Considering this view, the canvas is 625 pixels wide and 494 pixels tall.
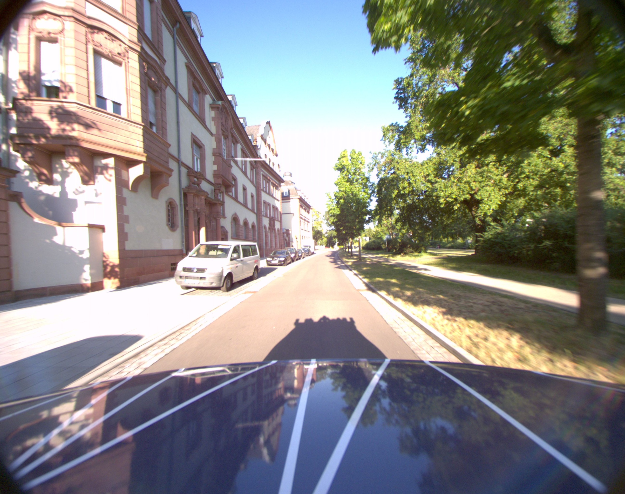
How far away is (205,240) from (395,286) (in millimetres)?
12071

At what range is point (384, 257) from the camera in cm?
3947

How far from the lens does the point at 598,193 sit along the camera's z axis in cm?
1019

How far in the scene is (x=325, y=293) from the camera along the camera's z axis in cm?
1106

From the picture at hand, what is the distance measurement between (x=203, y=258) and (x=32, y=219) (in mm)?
5134

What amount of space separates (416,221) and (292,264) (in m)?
12.6

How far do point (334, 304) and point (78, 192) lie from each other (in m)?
10.7

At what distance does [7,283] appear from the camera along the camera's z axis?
652cm

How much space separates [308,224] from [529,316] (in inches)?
2676

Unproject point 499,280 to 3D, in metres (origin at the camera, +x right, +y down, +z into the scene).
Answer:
(9.26, 1.54, 10.92)

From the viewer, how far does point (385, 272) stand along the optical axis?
58.9 ft

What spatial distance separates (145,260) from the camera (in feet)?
33.0

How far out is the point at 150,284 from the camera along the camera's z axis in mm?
10275

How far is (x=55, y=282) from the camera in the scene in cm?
752

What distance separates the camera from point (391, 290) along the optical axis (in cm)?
1065

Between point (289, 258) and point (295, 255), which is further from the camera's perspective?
point (295, 255)

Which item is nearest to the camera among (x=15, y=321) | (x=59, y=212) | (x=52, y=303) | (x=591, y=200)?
(x=15, y=321)

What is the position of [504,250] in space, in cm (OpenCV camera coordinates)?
(938, 7, 1079)

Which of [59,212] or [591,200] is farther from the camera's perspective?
[591,200]

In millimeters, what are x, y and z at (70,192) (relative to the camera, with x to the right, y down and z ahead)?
(-9129, -2122, 8238)

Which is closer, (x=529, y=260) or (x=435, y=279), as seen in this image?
(x=529, y=260)

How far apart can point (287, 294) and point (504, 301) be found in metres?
7.59

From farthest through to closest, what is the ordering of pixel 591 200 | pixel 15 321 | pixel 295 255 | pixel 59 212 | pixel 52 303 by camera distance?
pixel 295 255 → pixel 591 200 → pixel 59 212 → pixel 52 303 → pixel 15 321
